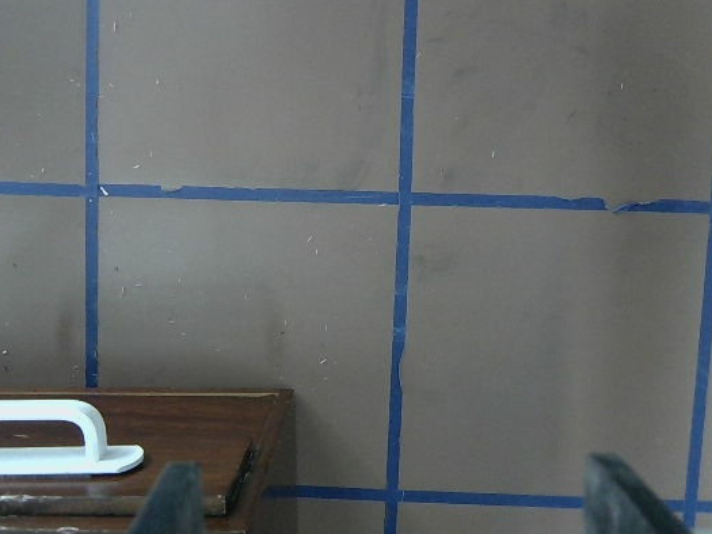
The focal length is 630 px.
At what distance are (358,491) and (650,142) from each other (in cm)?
35.5

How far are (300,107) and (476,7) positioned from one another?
0.152 m

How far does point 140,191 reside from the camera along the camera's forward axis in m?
0.486

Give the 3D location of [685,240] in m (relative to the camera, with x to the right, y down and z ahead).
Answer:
(0.253, -0.020, 0.490)

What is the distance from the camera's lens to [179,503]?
0.418ft

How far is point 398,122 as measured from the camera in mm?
479

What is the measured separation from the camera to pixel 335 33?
1.543ft

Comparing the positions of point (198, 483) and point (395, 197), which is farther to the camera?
point (395, 197)

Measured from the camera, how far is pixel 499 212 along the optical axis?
48.7 centimetres

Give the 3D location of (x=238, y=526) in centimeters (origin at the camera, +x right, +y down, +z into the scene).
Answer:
(-5.7, 12.5, 30.6)

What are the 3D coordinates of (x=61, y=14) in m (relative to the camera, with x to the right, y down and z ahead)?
(-0.225, -0.193, 0.469)

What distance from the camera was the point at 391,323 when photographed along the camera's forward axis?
498mm

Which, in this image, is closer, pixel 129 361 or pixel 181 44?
pixel 181 44

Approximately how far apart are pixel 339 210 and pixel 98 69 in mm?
215

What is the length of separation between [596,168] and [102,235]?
1.266 feet

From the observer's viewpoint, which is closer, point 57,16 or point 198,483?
point 198,483

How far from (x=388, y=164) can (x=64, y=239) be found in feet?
0.858

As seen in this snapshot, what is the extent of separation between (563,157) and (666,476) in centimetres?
26.8

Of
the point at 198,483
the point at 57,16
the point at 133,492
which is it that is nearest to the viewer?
the point at 198,483

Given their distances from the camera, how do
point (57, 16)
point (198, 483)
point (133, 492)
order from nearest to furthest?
point (198, 483) < point (133, 492) < point (57, 16)

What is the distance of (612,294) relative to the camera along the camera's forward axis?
1.624ft

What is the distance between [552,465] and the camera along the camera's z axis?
51.2 centimetres

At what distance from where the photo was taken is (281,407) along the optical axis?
473 mm
